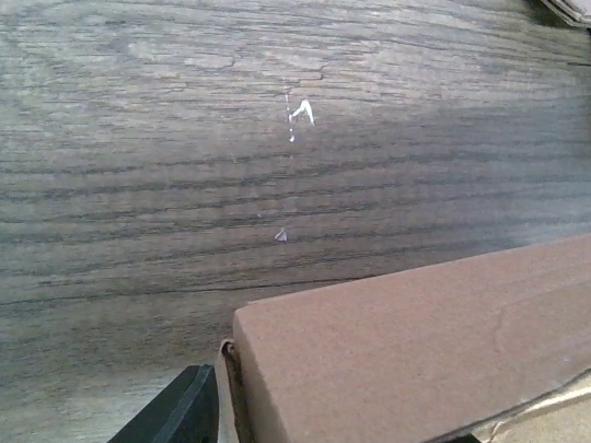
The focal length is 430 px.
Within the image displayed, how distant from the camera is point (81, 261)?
16.5 cm

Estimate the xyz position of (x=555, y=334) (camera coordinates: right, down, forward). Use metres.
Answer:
(0.048, 0.021, 0.078)

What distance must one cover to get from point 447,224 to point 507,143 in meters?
0.068

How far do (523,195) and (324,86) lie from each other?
131 mm

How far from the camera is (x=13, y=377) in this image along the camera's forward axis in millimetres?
150

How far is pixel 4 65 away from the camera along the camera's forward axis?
0.556 feet

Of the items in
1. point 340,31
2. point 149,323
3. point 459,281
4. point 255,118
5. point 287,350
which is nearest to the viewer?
point 287,350

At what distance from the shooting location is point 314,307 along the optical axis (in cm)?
9.0

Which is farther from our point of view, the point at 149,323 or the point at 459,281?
the point at 149,323

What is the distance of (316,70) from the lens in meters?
0.217

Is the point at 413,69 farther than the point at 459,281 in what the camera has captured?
Yes

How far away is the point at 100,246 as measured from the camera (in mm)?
168

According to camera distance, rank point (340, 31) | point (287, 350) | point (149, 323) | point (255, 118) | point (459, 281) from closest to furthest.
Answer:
point (287, 350), point (459, 281), point (149, 323), point (255, 118), point (340, 31)

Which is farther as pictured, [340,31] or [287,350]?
[340,31]

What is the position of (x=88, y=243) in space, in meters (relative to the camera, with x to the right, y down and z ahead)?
(-0.082, 0.009, 0.167)

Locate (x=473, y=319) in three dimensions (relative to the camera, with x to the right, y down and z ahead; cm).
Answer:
(3.5, 1.9, 8.3)

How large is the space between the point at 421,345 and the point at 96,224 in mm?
140

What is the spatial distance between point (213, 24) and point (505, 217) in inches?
7.22

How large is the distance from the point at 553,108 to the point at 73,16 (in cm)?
27.0

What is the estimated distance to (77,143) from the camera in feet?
0.567

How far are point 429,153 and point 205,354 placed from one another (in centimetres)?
15.2

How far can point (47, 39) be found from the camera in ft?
0.580

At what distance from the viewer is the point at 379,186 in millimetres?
216
